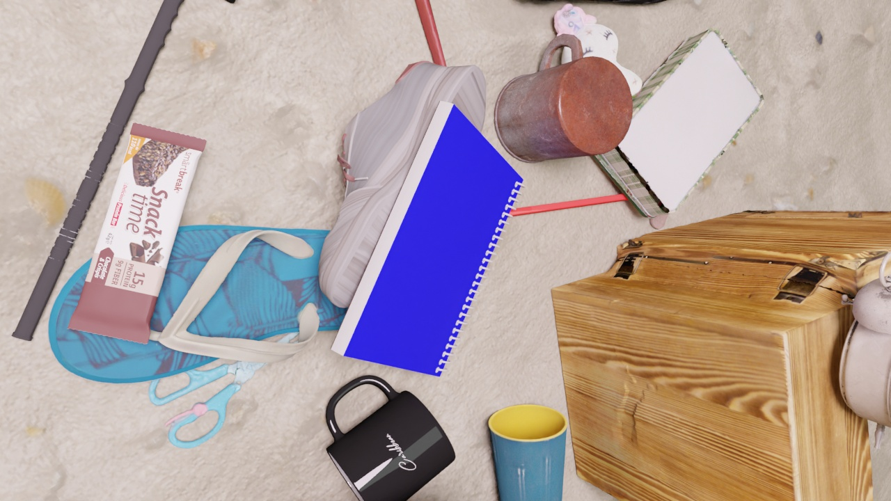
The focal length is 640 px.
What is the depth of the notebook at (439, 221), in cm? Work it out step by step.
Edges: (458, 108), (352, 358)
Actual size across the view: about 23.8 cm
Size in the image = sqrt((458 - 352)^2 + (358 - 108)^2) = 272 px
Depth = focal length * actual size / size in the image = 640 * 23.8 / 272 = 56.0 cm
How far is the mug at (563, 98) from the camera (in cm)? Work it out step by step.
Edges: (495, 105), (632, 105)
Actual size across the view: about 13.2 cm
Size in the image = 632 - 495 = 137 px
Depth = focal length * actual size / size in the image = 640 * 13.2 / 137 = 61.7 cm
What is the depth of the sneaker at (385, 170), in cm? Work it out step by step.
Edges: (481, 71), (319, 287)
Actual size across the view: about 23.0 cm
Size in the image = sqrt((481 - 319)^2 + (287 - 71)^2) = 270 px
Depth = focal length * actual size / size in the image = 640 * 23.0 / 270 = 54.5 cm
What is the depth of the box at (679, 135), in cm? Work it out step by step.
Edges: (734, 56), (620, 191)
Actual size across the view: about 19.6 cm
Size in the image = sqrt((734 - 620)^2 + (191 - 56)^2) = 177 px
Depth = focal length * actual size / size in the image = 640 * 19.6 / 177 = 70.9 cm
